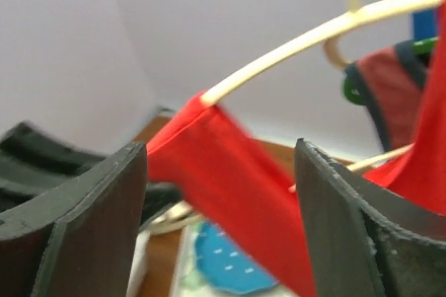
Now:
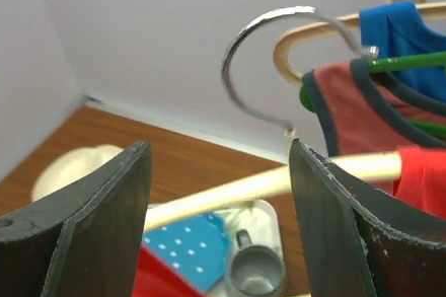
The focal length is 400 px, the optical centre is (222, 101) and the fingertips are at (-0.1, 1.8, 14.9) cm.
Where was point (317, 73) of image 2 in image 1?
[360, 63]
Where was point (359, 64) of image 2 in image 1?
[404, 47]
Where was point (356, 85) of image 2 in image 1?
[403, 70]
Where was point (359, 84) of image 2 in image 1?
[406, 68]
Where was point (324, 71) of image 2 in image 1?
[368, 60]
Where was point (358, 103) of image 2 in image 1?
[405, 88]
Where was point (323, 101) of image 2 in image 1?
[368, 91]
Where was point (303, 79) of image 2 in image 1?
[347, 71]
